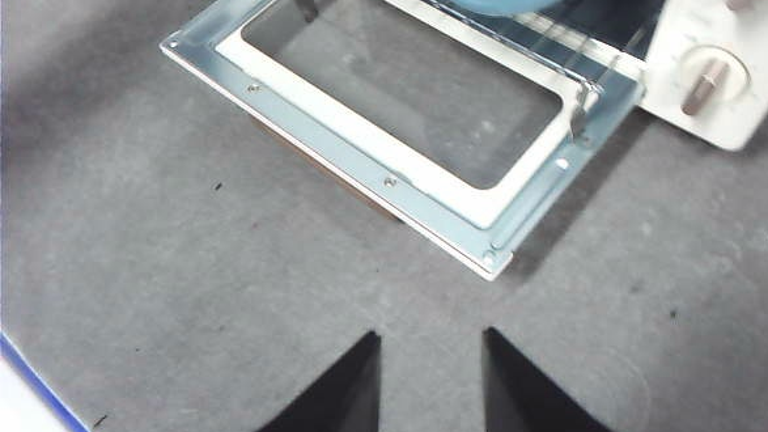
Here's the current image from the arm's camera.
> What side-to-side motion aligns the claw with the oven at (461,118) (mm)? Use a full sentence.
The horizontal offset in the image from the tool tip to the oven at (461,118) is 22 millimetres right.
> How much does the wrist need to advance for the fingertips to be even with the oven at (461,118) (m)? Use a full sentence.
The forward offset of the oven at (461,118) from the gripper's fingertips along the approach axis is 0.31 metres.
